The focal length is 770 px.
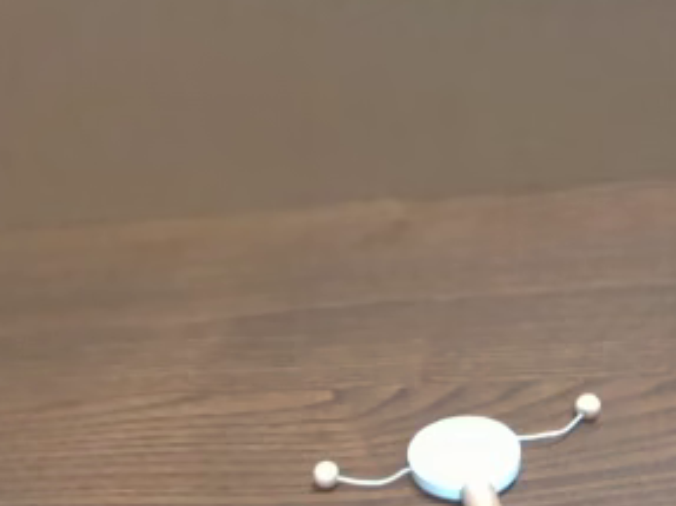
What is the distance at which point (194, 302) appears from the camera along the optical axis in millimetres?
514

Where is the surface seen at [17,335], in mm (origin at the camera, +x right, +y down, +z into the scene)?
(-214, 55, 507)

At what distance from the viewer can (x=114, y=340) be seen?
0.487m

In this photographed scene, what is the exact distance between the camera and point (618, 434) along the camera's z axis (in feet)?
1.136

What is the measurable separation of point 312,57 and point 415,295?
203 mm

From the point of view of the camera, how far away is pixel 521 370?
0.398 m

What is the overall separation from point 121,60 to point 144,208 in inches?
4.82

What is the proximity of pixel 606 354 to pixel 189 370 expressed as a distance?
0.762ft

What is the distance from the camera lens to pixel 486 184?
0.605 metres

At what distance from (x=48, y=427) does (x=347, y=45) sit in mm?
332

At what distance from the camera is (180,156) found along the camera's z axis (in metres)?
0.620

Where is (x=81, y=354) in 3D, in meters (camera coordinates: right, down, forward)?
(-0.160, 0.064, 0.474)

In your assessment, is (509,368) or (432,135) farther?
(432,135)

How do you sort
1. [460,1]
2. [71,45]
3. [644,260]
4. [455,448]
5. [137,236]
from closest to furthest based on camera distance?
[455,448] → [644,260] → [460,1] → [71,45] → [137,236]

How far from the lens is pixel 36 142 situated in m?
0.628

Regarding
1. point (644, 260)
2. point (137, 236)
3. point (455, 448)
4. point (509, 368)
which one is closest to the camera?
point (455, 448)

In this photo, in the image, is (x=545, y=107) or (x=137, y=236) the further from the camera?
(x=137, y=236)

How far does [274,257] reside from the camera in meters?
0.560

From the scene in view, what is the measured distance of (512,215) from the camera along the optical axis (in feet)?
1.855

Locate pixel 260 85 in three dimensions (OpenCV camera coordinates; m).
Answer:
(-0.058, -0.124, 0.586)

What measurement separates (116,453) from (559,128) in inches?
15.40

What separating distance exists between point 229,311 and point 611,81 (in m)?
0.317

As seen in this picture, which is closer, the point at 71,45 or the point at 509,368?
the point at 509,368
